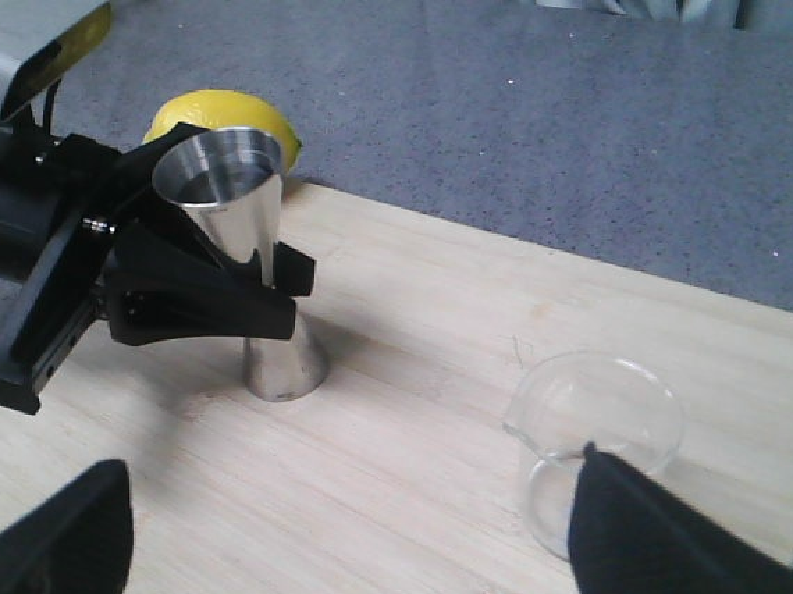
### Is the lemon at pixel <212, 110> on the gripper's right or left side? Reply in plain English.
The answer is left.

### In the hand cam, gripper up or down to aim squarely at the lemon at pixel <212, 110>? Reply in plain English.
Go up.

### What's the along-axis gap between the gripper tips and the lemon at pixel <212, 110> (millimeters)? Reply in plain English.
The lemon at pixel <212, 110>: 306 millimeters.

